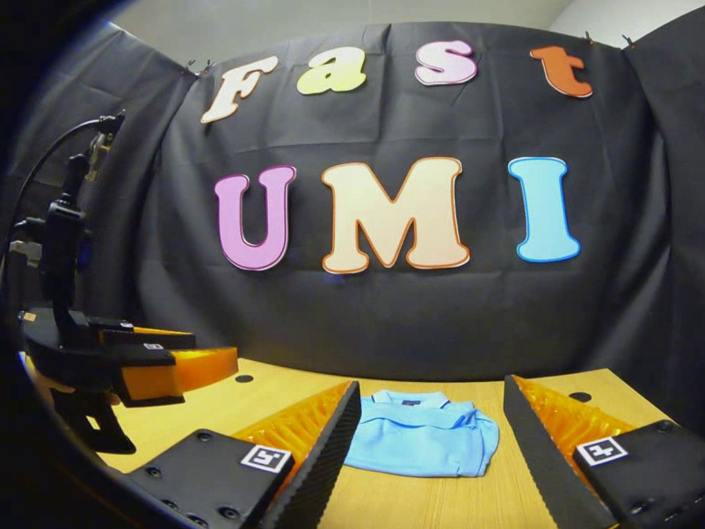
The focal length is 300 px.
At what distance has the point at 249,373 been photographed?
0.717 m

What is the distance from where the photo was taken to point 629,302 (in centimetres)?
50.2

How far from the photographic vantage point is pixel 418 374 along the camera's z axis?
26.75 inches

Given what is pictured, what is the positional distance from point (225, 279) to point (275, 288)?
0.522 feet

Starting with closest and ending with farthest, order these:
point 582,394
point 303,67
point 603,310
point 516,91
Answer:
point 582,394 → point 603,310 → point 516,91 → point 303,67

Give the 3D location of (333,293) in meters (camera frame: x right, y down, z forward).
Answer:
(-0.049, 0.081, 0.722)

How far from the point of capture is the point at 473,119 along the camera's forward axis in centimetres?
63.6

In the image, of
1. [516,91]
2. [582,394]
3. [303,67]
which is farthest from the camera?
[303,67]

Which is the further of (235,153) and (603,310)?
(235,153)

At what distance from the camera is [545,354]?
579 mm

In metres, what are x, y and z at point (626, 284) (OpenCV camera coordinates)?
(0.696, 0.071, 0.499)

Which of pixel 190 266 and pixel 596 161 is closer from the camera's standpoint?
pixel 596 161

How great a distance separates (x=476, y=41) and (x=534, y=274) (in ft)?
2.968

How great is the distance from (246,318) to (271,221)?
1.010 ft

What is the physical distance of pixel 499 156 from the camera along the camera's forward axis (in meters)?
0.616

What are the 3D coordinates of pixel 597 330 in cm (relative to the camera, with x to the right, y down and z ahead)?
(61.8, 21.2, 53.5)

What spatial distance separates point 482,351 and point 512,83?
87.5cm

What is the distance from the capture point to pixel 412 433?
0.428 m

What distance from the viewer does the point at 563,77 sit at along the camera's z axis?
1.821 feet

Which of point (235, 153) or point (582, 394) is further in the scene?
point (235, 153)

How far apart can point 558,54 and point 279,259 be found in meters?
1.191

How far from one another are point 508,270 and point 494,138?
397mm

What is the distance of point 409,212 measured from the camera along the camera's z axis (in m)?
0.664
